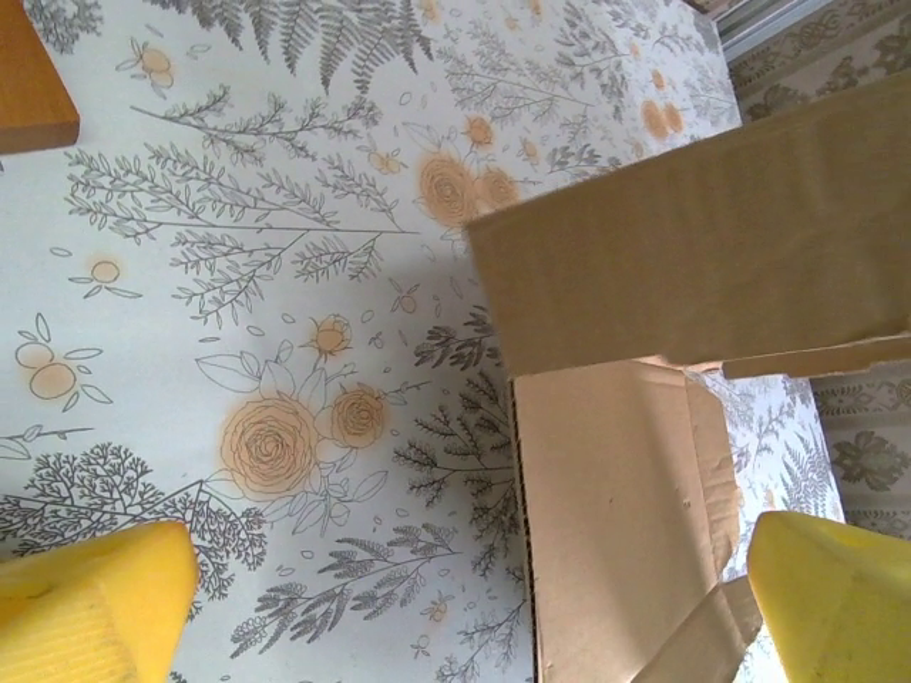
(1) Relative to the wooden board at 39,117, which way is the box at 750,248 in the photo: right or left?
Solution: Right.
(2) If someone slid the wooden board at 39,117 over to the box at 750,248, would it travel up or down in the frame?
Solution: Down.
